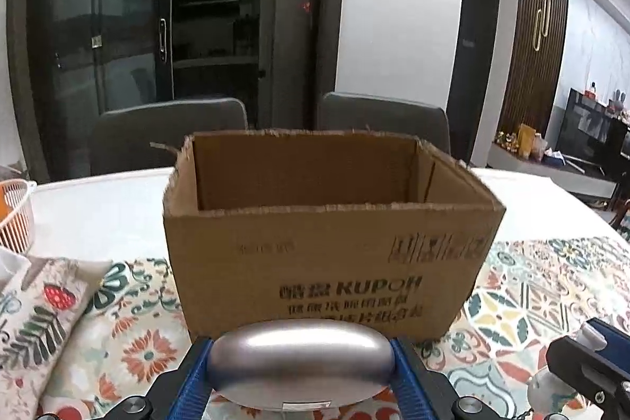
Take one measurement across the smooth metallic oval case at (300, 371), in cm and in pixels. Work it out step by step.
True size ≈ 2.9 cm
Opposite edges: (299, 319), (301, 410)
Size in the image = sqrt((301 - 299)^2 + (410 - 319)^2) = 91 px
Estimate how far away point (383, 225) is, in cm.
18.6
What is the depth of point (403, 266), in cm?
21.1
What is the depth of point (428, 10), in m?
1.070
